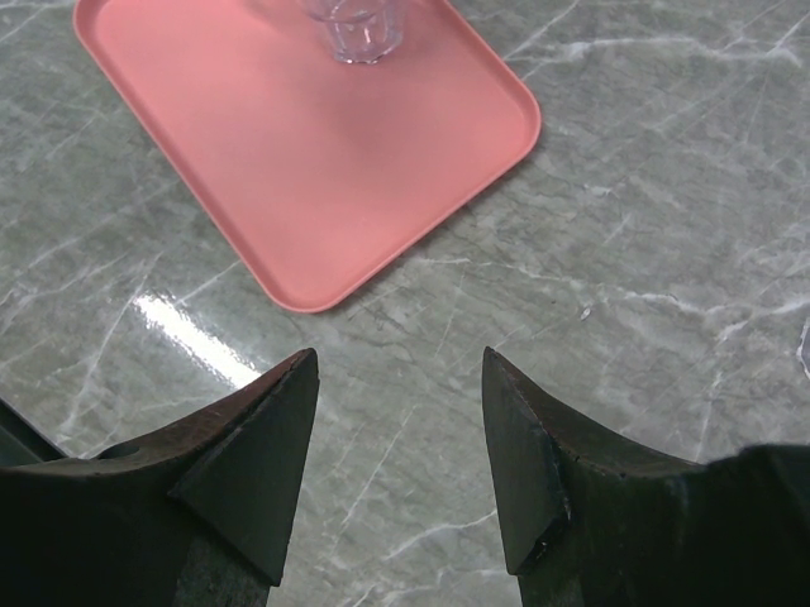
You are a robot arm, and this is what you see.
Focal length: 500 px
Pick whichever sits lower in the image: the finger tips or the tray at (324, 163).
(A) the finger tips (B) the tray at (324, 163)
A
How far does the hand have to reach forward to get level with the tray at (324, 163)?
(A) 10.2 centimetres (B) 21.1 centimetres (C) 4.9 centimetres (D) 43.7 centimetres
B
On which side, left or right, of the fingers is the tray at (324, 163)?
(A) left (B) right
A
